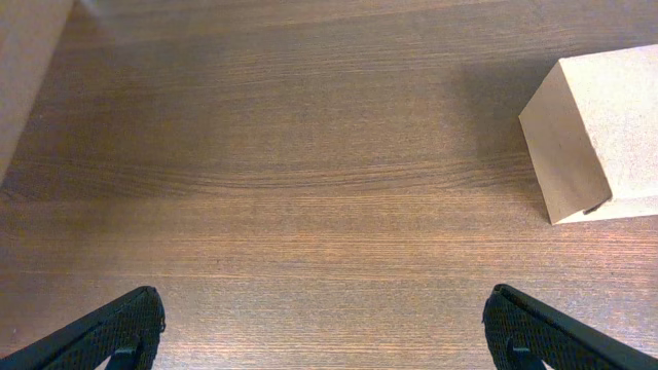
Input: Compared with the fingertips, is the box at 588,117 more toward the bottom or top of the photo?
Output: Top.
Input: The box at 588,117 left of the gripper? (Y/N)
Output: N.
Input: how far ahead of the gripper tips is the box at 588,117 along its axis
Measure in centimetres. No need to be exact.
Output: About 20 centimetres.
